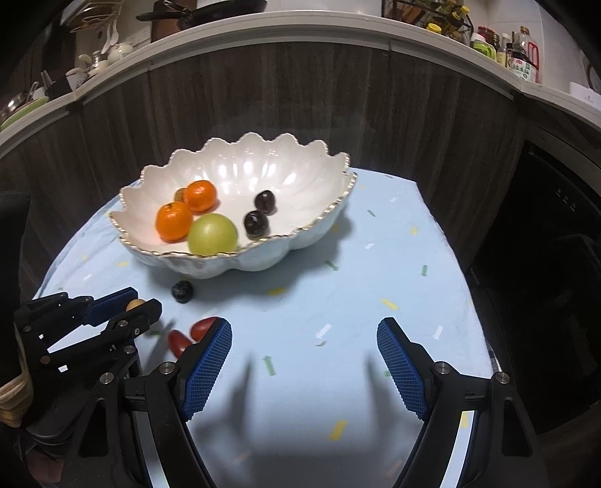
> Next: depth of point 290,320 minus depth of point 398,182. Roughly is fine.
-16 centimetres.
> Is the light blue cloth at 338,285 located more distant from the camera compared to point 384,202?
No.
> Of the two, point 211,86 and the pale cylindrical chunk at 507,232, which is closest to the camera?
No pale cylindrical chunk in view.
